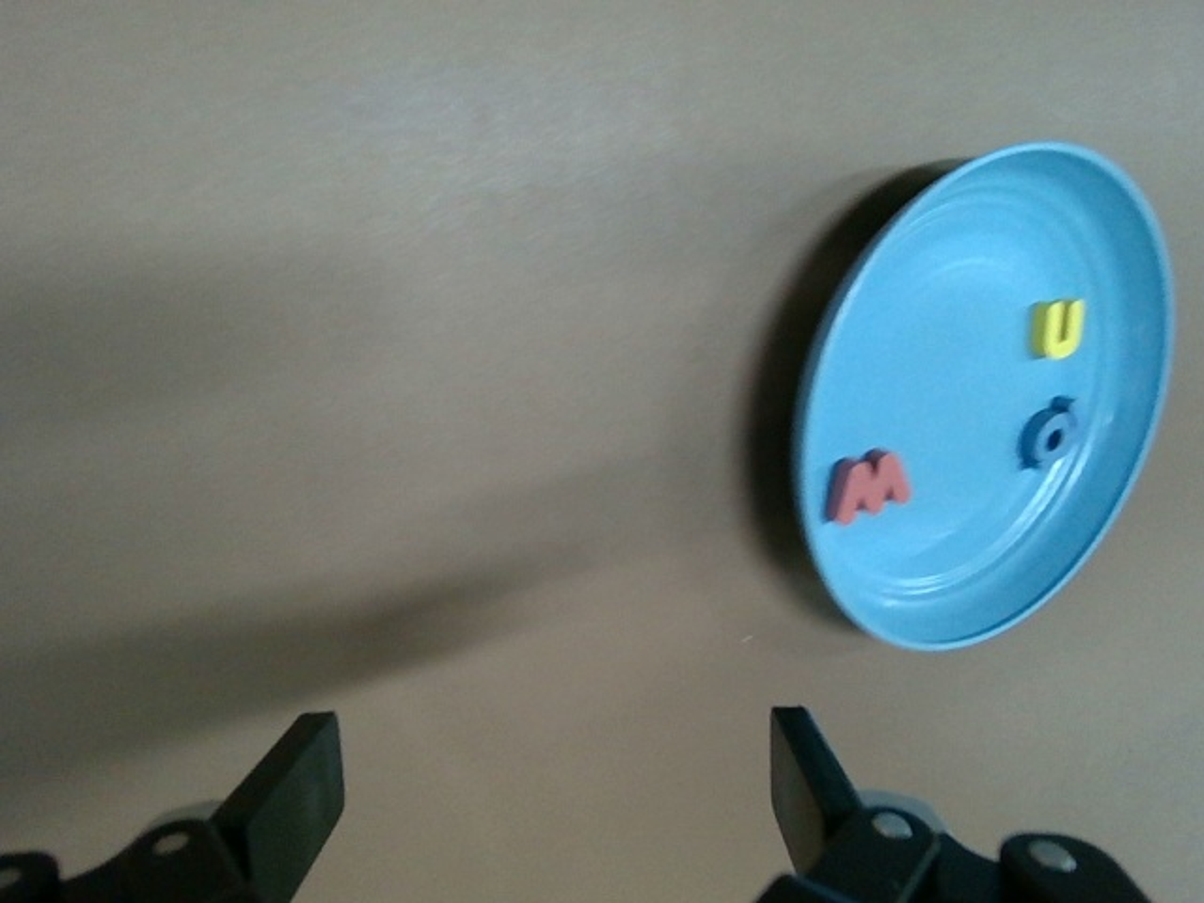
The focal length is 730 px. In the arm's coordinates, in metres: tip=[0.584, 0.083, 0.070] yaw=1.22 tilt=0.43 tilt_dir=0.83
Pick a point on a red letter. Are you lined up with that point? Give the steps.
Red letter: at (870, 486)
Going straight down, the gripper lands at: (477, 585)
Error right in the picture: about 0.150 m
Error up in the picture: about 0.014 m
Picture right, in the arm's axes = (cos(yaw), sin(yaw)) = (cos(1.22), sin(1.22)) = (0.344, 0.939)
Picture up, in the arm's axes = (-sin(yaw), cos(yaw)) = (-0.939, 0.344)
Move = error right * picture right + error up * picture up = 0.150 * (0.344, 0.939) + 0.014 * (-0.939, 0.344) = (0.038, 0.146) m
Target = tip + move = (0.584, 0.083) + (0.038, 0.146) = (0.622, 0.229) m
Distance to move = sqrt(0.038^2 + 0.146^2) = 0.151 m
Lined up (within 0.02 m)? 0.151 >= 0.02, so no
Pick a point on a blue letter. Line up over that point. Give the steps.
Blue letter: at (1046, 435)
Going straight down, the gripper lands at: (477, 585)
Error right in the picture: about 0.248 m
Error up in the picture: about 0.025 m
Picture right, in the arm's axes = (cos(yaw), sin(yaw)) = (cos(1.22), sin(1.22)) = (0.344, 0.939)
Picture up, in the arm's axes = (-sin(yaw), cos(yaw)) = (-0.939, 0.344)
Move = error right * picture right + error up * picture up = 0.248 * (0.344, 0.939) + 0.025 * (-0.939, 0.344) = (0.062, 0.241) m
Target = tip + move = (0.584, 0.083) + (0.062, 0.241) = (0.646, 0.324) m
Distance to move = sqrt(0.062^2 + 0.241^2) = 0.249 m
Lined up before moving (within 0.02 m)? 0.249 >= 0.02, so no
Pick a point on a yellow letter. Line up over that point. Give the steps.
Yellow letter: at (1061, 326)
Going straight down, the gripper lands at: (477, 585)
Error right in the picture: about 0.249 m
Error up in the picture: about 0.071 m
Picture right, in the arm's axes = (cos(yaw), sin(yaw)) = (cos(1.22), sin(1.22)) = (0.344, 0.939)
Picture up, in the arm's axes = (-sin(yaw), cos(yaw)) = (-0.939, 0.344)
Move = error right * picture right + error up * picture up = 0.249 * (0.344, 0.939) + 0.071 * (-0.939, 0.344) = (0.019, 0.258) m
Target = tip + move = (0.584, 0.083) + (0.019, 0.258) = (0.603, 0.341) m
Distance to move = sqrt(0.019^2 + 0.258^2) = 0.259 m
Lined up before moving (within 0.02 m)? 0.259 >= 0.02, so no
